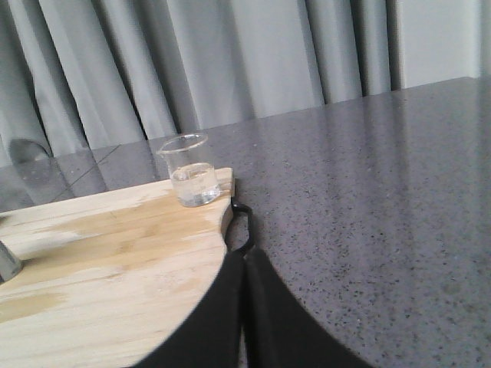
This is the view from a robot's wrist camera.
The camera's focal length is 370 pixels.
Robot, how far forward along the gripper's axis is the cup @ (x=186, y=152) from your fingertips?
9.3 in or so.

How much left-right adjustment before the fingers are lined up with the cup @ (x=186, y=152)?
Around 2.1 in left.

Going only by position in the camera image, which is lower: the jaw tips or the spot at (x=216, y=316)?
In the camera image, the spot at (x=216, y=316) appears lower than the jaw tips.

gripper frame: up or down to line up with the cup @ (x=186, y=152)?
Move the gripper down.

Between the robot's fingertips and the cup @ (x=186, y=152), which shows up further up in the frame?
In the frame, the cup @ (x=186, y=152) appears further up.

